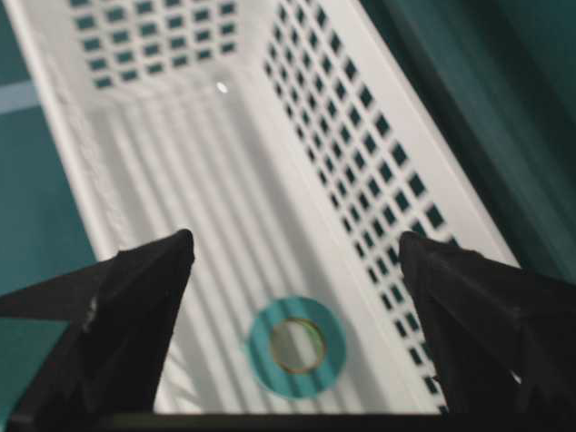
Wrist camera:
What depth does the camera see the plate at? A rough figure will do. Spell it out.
no plate in this image

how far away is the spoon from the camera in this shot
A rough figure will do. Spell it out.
spoon not found

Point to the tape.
column 297, row 346

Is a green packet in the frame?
no

